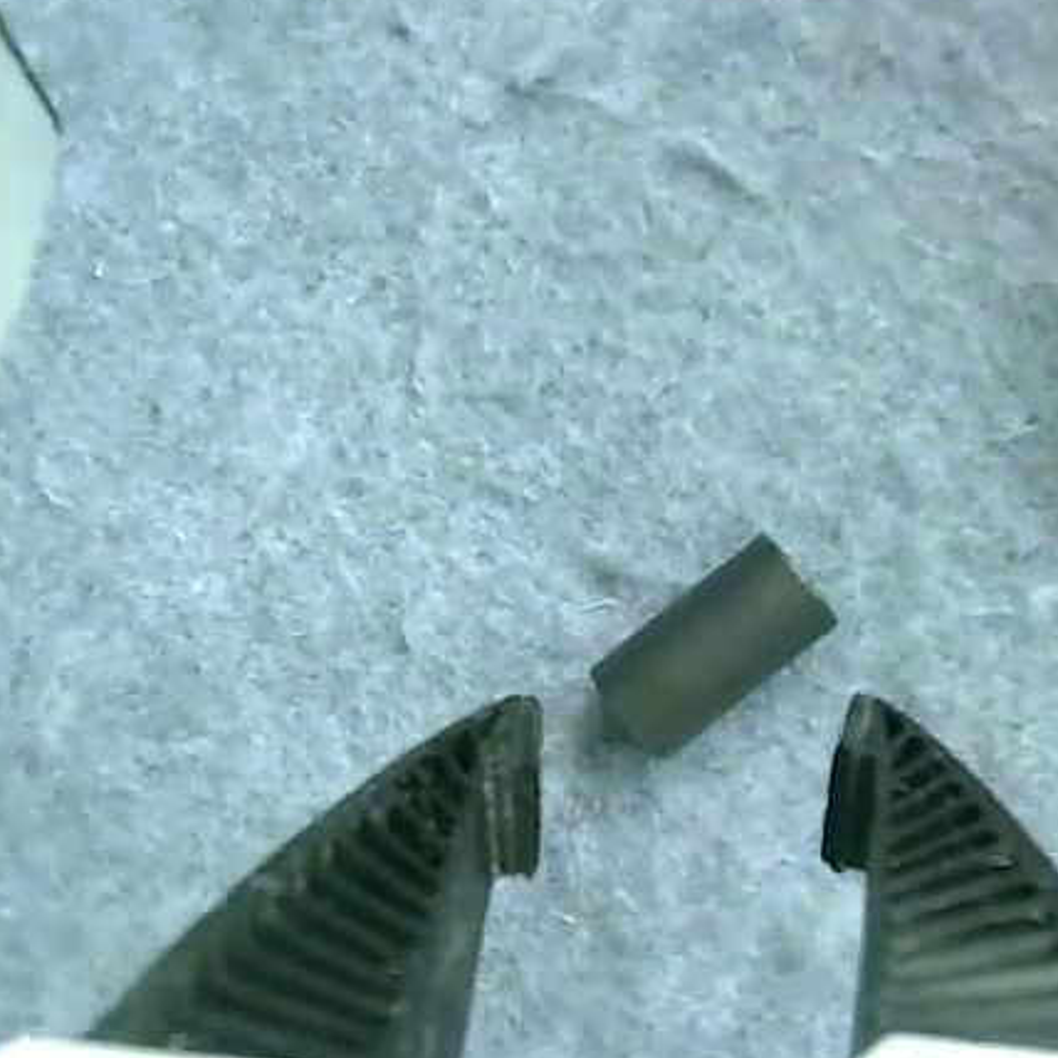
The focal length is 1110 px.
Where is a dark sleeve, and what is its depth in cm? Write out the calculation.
Position in the image: (715, 641)
Edge pixels: (670, 606), (742, 697)
Apparent span = √((742 - 670)² + (697 - 606)²) = 116 px
Real span ≈ 1.7 cm
Depth = focal length · real span / apparent span = 1110 · 1.7 / 116 = 16.3 cm
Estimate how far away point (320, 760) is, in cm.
18.0
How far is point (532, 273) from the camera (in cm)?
19.0
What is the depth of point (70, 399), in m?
0.198
